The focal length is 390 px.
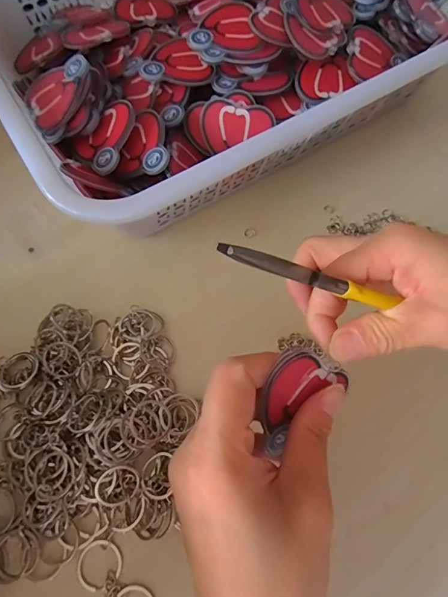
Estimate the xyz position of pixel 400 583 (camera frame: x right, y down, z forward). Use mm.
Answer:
(101, 162, 224)

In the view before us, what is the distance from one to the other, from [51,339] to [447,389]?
0.866 ft

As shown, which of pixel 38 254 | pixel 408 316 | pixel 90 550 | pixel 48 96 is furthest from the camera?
pixel 38 254

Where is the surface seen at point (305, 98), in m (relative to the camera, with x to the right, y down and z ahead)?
(0.059, -0.143, 0.274)

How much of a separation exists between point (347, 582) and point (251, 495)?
133mm

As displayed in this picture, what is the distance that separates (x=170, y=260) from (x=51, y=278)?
0.289 feet

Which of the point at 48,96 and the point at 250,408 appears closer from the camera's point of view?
the point at 250,408

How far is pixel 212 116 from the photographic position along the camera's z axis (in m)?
0.274

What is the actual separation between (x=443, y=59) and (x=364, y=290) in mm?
202

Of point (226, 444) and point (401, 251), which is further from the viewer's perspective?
point (401, 251)

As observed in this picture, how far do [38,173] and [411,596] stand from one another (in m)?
0.321

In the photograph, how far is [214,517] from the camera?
0.140m

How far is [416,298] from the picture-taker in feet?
0.569

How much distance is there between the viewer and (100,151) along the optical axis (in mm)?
256

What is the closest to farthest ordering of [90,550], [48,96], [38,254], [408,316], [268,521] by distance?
1. [268,521]
2. [408,316]
3. [90,550]
4. [48,96]
5. [38,254]

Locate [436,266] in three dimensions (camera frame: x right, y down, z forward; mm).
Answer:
(93, -14, 168)

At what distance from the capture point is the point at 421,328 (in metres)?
0.168

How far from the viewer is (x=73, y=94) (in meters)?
0.253

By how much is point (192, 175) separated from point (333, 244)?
0.091 meters

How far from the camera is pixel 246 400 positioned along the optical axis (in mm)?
156

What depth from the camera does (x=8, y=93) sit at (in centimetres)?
25.1

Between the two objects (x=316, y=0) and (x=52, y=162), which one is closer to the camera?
(x=52, y=162)

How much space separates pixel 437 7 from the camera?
0.301m
